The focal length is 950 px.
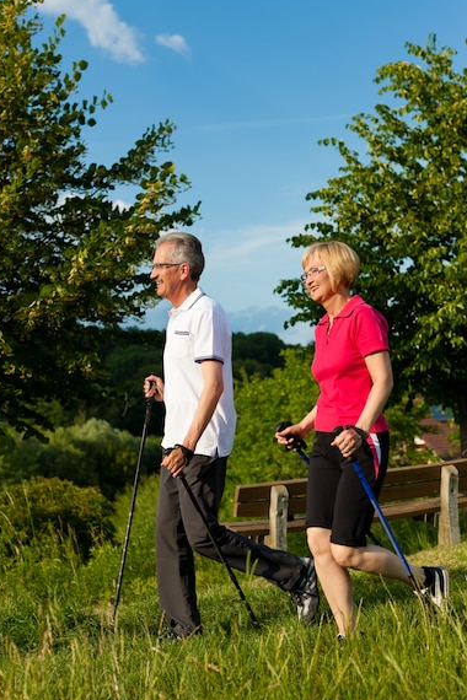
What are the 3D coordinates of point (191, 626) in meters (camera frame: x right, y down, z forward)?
(-0.23, 1.50, 5.15)

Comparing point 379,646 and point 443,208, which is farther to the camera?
point 443,208

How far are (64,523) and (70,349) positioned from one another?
4253 mm

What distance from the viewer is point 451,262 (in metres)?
16.0

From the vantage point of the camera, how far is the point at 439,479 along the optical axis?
35.5ft

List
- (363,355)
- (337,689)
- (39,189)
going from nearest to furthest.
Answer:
(337,689) → (363,355) → (39,189)

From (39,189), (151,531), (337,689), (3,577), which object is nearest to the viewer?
(337,689)

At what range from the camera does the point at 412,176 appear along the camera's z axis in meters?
17.4

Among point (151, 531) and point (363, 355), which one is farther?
point (151, 531)

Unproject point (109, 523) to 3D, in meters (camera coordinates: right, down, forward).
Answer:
(-2.30, 3.24, 17.70)

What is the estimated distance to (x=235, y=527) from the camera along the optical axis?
929 cm

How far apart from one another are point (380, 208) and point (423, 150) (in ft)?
4.25

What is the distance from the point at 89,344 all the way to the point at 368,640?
31.4 feet

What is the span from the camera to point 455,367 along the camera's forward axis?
16.7 meters

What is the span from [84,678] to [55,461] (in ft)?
87.0

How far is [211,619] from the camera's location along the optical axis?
5812 millimetres

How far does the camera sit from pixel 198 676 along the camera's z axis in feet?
11.3

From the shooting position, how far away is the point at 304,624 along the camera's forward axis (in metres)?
4.91

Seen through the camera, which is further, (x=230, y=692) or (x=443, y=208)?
(x=443, y=208)

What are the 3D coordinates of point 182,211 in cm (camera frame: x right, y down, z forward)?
(-66, -178, 1227)

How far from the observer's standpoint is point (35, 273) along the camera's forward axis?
12.2 m

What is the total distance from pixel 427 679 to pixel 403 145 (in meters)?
14.9

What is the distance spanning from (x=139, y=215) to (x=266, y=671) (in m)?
8.74
